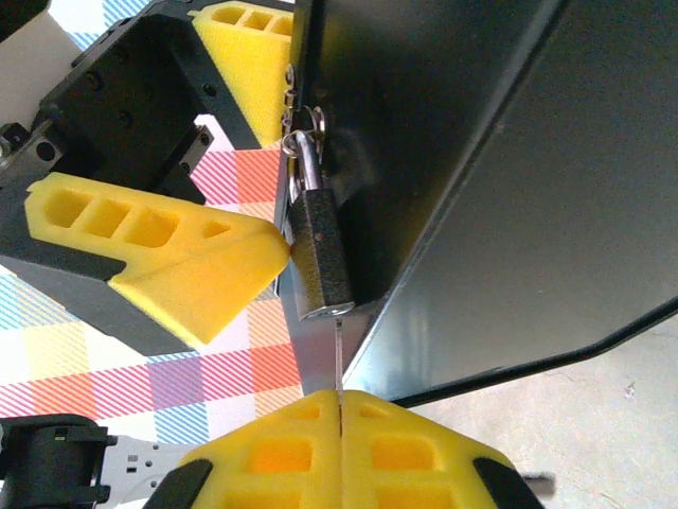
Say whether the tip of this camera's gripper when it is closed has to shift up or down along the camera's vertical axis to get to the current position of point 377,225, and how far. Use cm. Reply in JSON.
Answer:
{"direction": "up", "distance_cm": 4.2}

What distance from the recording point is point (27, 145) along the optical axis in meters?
0.129

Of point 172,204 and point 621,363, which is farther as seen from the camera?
point 621,363

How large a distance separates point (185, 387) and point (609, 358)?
0.670m

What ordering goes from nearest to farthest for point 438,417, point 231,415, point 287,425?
point 287,425 < point 438,417 < point 231,415

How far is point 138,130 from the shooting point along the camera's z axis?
15.5 cm

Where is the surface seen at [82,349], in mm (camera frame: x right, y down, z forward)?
(-408, 151, 669)

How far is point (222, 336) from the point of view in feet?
2.413

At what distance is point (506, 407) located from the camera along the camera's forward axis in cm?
32.4

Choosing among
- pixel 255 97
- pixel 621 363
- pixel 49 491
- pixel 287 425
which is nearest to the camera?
pixel 287 425

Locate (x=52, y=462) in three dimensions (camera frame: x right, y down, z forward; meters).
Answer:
(-0.227, 0.167, 0.333)

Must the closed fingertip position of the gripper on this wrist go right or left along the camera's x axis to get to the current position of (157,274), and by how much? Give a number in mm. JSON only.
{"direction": "left", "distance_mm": 41}

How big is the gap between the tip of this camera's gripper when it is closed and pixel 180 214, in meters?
0.061

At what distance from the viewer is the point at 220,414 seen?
0.756m

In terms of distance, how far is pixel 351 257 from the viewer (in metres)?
0.106

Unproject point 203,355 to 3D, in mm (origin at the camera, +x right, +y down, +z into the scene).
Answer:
(-229, 175, 730)

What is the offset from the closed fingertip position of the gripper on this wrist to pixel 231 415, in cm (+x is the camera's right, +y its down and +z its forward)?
(-19.0, 25.7, 66.9)

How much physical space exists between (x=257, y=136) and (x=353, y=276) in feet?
0.343

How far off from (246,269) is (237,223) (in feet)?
0.039

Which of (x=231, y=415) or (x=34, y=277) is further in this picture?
(x=231, y=415)

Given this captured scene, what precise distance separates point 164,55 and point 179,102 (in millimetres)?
18

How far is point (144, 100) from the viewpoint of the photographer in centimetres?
15.6

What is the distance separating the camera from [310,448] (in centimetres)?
6.9

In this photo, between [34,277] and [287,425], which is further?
[34,277]

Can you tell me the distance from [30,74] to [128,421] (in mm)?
717

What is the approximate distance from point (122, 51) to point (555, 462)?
337 millimetres

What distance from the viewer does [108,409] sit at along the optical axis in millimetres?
696
